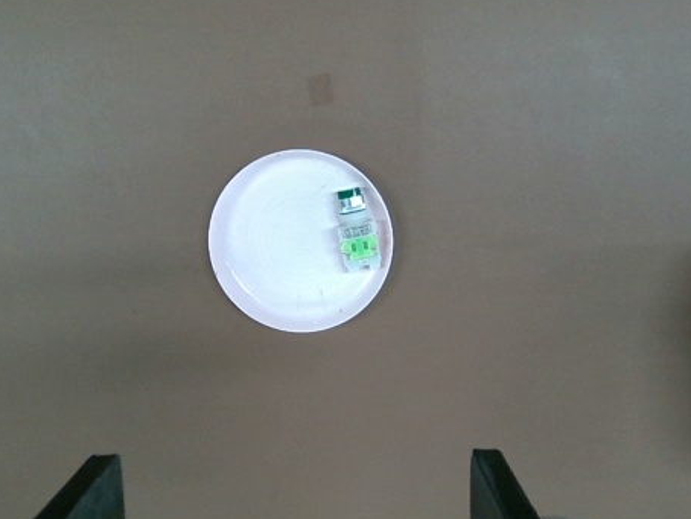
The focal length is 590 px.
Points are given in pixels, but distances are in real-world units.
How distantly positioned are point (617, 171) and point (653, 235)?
3.01 inches

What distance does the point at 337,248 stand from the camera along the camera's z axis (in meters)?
0.604

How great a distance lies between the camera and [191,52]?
22.62 inches

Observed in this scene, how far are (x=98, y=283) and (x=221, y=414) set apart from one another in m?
0.190

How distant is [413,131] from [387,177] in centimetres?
5.2

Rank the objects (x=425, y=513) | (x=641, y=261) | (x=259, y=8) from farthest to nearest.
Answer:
(x=425, y=513) → (x=641, y=261) → (x=259, y=8)

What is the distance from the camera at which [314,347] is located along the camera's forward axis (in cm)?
62.4

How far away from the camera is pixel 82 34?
572mm

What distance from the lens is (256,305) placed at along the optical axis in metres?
0.610

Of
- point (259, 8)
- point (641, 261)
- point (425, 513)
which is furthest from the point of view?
point (425, 513)

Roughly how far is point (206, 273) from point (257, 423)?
0.565 feet

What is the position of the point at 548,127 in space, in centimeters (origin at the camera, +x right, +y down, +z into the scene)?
(20.2, -13.2, 58.3)

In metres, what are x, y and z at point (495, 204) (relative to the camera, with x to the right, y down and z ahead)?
(0.151, -0.056, 0.597)

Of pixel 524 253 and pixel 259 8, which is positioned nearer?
pixel 259 8

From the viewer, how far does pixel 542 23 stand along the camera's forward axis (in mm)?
567

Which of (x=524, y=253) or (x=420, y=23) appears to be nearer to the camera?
(x=420, y=23)

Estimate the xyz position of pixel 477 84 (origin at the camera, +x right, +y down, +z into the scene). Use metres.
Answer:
(0.130, -0.173, 0.577)

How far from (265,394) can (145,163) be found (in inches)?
10.71

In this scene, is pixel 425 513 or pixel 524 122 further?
pixel 425 513

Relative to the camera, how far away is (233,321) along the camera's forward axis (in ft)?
2.033

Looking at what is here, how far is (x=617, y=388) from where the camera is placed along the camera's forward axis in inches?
24.71

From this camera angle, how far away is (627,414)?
0.632 metres

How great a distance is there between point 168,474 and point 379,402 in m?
0.246
